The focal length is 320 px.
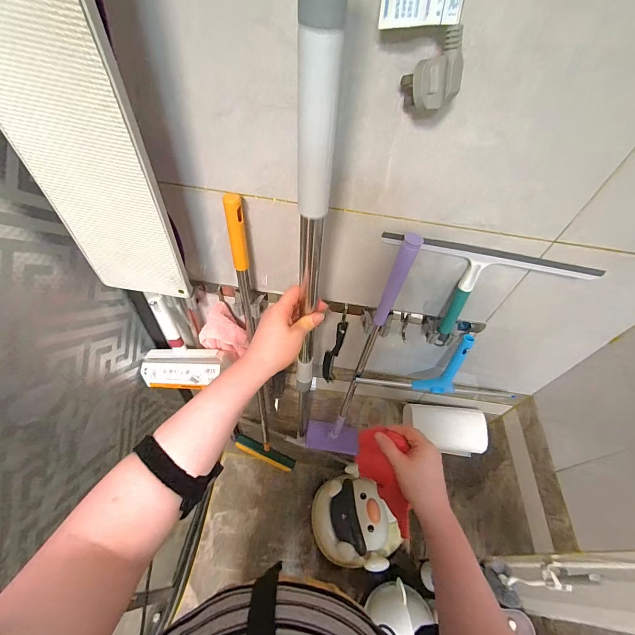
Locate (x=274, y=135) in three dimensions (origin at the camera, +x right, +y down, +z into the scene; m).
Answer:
(-0.047, -0.196, 0.350)

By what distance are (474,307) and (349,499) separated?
0.97 meters

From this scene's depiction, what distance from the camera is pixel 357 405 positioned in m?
0.95

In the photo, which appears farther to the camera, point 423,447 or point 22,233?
point 423,447

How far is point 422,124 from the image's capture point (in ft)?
1.07

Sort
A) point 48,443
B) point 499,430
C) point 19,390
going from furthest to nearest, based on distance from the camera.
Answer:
point 499,430
point 48,443
point 19,390

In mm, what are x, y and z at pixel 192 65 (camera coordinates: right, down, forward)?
(-116, -233, 299)

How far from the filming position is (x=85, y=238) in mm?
377

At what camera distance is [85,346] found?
18.56 inches

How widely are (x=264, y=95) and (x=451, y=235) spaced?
273 millimetres

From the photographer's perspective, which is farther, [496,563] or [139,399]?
[496,563]

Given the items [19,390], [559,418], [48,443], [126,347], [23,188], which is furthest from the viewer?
[559,418]

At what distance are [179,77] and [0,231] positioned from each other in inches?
9.15

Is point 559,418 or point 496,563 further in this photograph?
point 496,563

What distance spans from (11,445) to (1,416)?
44mm

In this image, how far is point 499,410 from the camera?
2.697ft

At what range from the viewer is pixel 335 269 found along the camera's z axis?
19.54 inches

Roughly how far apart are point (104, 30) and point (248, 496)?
148.7 centimetres

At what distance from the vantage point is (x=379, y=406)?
0.91m

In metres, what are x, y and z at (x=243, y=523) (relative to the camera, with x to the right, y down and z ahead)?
(-0.299, 0.832, 1.306)

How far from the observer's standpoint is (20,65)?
23.3 cm

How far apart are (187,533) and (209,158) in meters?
1.37

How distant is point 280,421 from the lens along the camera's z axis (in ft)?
3.52
